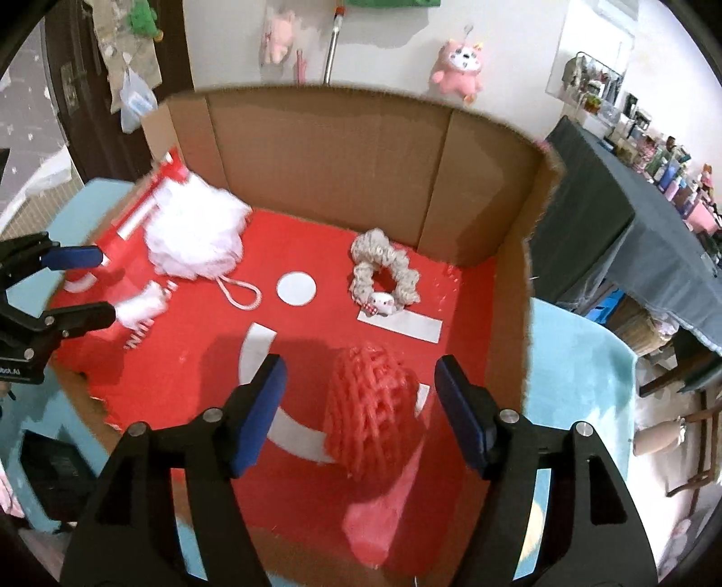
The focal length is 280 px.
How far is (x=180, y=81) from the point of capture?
38.41 inches

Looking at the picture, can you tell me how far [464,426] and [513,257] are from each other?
138 mm

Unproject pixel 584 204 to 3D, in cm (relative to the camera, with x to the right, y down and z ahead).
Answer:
(59.0, -21.9, 52.5)

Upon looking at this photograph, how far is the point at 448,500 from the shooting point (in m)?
0.13

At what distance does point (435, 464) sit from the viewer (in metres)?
0.15

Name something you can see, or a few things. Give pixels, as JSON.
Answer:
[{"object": "red mesh", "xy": [369, 407]}]

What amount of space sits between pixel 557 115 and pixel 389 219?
1.05 m

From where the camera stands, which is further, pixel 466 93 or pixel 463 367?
pixel 466 93

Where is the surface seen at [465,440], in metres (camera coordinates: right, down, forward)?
(0.034, 0.048, 0.074)

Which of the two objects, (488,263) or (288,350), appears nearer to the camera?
(288,350)

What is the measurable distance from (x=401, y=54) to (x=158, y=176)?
3.308 ft

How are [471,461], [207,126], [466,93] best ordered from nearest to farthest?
1. [471,461]
2. [207,126]
3. [466,93]

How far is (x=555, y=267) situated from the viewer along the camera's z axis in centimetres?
65.1

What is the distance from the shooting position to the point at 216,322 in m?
0.20

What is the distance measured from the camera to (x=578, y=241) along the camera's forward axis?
0.54 m

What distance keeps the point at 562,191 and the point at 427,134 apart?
31.85 inches

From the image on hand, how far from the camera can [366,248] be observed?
0.22 meters

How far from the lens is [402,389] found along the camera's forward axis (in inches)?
5.16
